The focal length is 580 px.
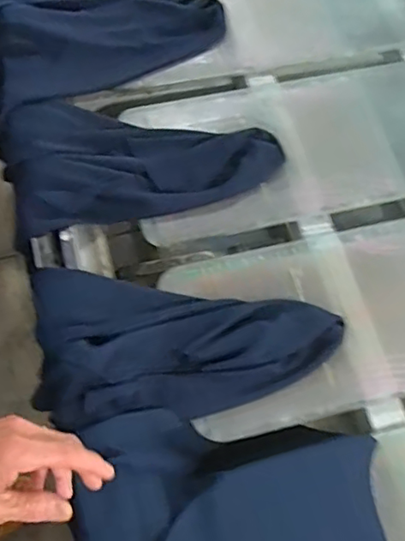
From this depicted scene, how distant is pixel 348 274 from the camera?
0.654 m

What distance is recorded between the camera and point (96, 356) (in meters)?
0.549

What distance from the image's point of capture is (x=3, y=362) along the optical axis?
136.0cm

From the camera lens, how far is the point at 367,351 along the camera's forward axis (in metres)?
0.622

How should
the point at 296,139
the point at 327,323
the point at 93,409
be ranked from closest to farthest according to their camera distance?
the point at 93,409 < the point at 327,323 < the point at 296,139

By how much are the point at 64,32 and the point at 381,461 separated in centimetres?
64.4

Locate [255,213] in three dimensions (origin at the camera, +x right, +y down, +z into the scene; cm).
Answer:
(6.3, -6.7, 69.6)

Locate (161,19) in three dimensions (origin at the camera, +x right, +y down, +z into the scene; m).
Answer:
(-0.057, -0.346, 0.802)

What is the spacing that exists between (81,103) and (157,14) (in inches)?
6.96

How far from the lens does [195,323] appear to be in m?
0.604

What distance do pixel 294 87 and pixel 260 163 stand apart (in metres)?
0.154

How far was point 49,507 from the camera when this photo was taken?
440 mm

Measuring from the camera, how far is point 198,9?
80.6 cm

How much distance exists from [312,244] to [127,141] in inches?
9.85

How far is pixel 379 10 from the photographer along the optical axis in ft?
2.748

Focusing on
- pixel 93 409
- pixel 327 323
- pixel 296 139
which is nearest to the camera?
pixel 93 409

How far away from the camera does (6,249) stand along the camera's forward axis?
1.528m

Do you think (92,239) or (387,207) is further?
(387,207)

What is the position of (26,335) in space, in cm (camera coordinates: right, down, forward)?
(-43.1, 16.0, 139.1)

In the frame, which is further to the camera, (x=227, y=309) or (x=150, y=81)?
(x=150, y=81)

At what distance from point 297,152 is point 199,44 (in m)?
0.214

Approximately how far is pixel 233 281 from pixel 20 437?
0.990ft

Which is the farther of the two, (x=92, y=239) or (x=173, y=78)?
(x=173, y=78)
